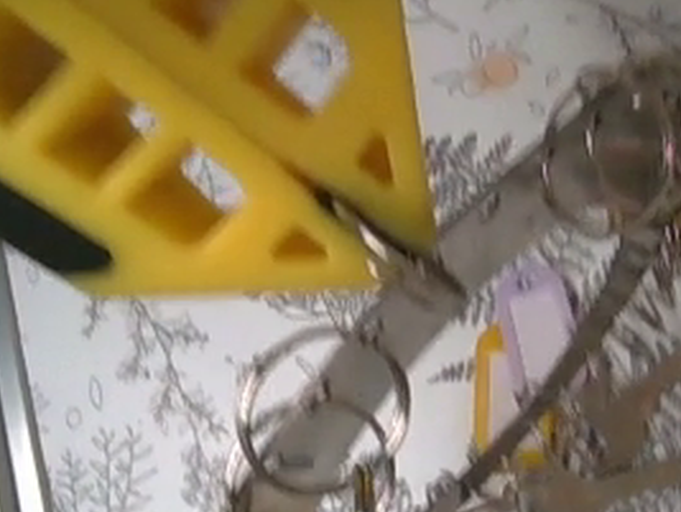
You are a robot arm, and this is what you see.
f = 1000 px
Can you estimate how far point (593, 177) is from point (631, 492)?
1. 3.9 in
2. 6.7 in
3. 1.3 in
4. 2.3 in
2. 6.7 in
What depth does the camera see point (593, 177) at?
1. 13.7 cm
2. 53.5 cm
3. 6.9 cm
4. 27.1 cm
1. 13.7 cm
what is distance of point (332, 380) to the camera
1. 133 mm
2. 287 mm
1. 133 mm
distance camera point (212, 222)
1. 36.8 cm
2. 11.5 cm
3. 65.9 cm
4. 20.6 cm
2. 11.5 cm
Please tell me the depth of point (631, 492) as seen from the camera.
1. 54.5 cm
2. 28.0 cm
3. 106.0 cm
2. 28.0 cm
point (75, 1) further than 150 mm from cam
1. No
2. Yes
1. No
